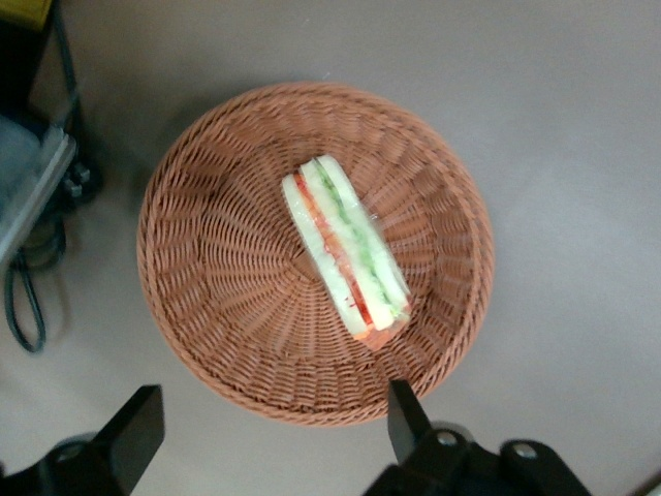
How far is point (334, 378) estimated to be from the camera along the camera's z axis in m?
0.387

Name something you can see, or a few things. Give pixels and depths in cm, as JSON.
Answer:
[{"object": "basket", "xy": [206, 257], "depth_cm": 37.5}, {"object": "sandwich", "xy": [345, 249], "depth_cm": 27.3}]

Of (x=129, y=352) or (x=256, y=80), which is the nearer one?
(x=256, y=80)

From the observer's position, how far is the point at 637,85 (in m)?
0.313

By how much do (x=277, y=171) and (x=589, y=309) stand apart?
0.310m

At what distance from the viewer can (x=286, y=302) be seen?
380 mm

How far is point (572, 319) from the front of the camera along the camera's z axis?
0.371 m

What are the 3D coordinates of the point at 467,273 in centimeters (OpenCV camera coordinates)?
(10.7, 1.6, 32.1)

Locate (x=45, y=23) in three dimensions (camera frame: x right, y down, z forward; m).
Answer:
(-0.245, -0.196, 0.341)

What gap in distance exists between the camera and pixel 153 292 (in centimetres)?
34.6

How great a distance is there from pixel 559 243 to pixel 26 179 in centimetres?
44.0

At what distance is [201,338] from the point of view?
0.374 meters

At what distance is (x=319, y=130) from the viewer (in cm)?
32.6

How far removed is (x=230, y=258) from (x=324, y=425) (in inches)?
6.91

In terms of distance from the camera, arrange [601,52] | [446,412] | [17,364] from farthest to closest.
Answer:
[17,364], [446,412], [601,52]

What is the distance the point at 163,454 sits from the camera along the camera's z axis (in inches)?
18.40

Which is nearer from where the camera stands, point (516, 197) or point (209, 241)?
point (516, 197)

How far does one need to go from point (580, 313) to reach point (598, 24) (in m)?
0.240
